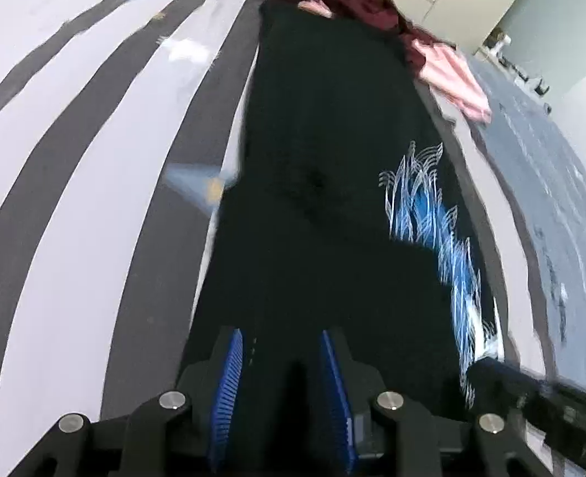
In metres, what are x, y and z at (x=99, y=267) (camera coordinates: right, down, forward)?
(-0.107, 0.016, 0.167)

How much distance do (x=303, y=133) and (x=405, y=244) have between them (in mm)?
119

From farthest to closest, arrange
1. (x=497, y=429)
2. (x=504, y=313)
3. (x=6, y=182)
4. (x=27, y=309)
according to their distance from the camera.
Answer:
(x=504, y=313)
(x=6, y=182)
(x=27, y=309)
(x=497, y=429)

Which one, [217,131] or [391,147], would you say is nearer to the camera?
[217,131]

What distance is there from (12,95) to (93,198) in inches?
5.99

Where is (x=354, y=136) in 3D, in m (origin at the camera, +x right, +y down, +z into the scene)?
(0.055, -0.090, 0.290)

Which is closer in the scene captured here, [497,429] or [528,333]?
[497,429]

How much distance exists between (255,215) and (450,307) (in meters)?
0.16

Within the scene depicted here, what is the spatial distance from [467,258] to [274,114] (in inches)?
8.19

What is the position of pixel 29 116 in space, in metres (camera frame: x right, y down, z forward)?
(-0.206, -0.098, 0.195)

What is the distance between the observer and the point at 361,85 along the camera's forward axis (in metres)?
0.36

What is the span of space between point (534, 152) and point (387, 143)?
64.2cm

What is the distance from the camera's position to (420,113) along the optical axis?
0.39m

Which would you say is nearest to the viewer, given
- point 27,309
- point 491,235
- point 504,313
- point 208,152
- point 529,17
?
point 27,309

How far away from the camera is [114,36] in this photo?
11.18 inches

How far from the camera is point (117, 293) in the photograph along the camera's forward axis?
165mm

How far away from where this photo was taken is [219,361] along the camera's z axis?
0.309 feet

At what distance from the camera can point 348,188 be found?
0.25 metres

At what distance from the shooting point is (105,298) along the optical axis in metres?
0.16

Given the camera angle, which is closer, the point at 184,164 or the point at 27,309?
the point at 27,309

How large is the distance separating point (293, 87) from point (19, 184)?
25.0 cm

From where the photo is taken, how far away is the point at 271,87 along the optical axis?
0.29 m

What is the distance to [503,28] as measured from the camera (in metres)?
1.69
